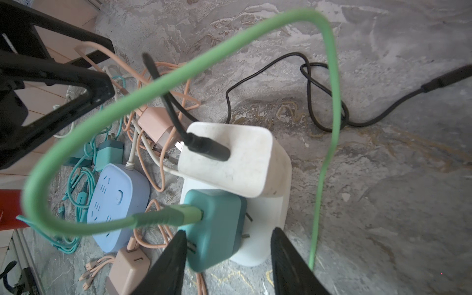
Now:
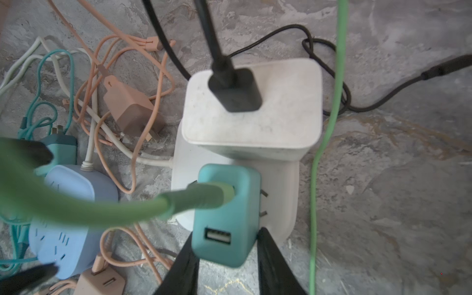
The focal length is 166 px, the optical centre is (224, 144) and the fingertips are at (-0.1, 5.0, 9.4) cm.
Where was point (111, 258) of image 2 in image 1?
[141, 240]
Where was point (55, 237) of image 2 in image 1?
[103, 218]
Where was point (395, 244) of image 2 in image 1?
[391, 255]
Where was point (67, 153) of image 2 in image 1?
[116, 155]
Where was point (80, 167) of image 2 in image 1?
[124, 166]
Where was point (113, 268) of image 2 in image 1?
[142, 250]
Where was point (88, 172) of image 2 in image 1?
[129, 171]
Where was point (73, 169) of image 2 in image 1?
[119, 167]
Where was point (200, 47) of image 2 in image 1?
[219, 68]
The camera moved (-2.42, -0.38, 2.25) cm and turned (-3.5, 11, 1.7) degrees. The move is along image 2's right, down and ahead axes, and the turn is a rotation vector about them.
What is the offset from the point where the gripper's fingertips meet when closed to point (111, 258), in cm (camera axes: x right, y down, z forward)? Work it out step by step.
In image 1: (141, 240)
Lens distortion: small
With the camera's turn undone = (141, 240) rotated by (3.5, -11, -1.7) degrees = (104, 241)
Parallax in y = 241 - 258 = -17 px
Pixels from centre = 241 - 144 = 97 px
Depth = (focal length × move down - pixels from centre × move ahead) / parallax = (166 × (-0.38) - 97 × 2.25) / (-17) = (-63.08 - 218.25) / (-17) = -281.33 / (-17) = 16.5 cm
Right of the camera ≈ -11.3 cm
Down from the camera ≈ 10.8 cm
From the fingertips = (right, down, depth) - fingertips = (-11.3, 10.8, 16.5) - (-0.1, 5.0, 9.4) = (-11.2, 5.8, 7.1) cm
Would the fingertips close on that exact spot? no
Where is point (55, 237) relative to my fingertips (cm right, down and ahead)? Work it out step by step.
In image 1: (103, 218)
Lens distortion: small
With the camera's turn undone = (103, 218) rotated by (3.5, -11, -1.7) degrees = (53, 223)
Parallax in y = 223 - 237 = -14 px
Pixels from centre = 223 - 144 = 79 px
Depth = (focal length × move down - pixels from centre × move ahead) / parallax = (166 × (-0.38) - 79 × 2.25) / (-14) = (-63.08 - 177.75) / (-14) = -240.83 / (-14) = 17.2 cm
Right of the camera ≈ -17.6 cm
Down from the camera ≈ 9.1 cm
From the fingertips = (right, down, depth) - fingertips = (-17.6, 9.1, 17.2) - (-0.1, 5.0, 9.4) = (-17.5, 4.1, 7.8) cm
Would the fingertips close on that exact spot? no
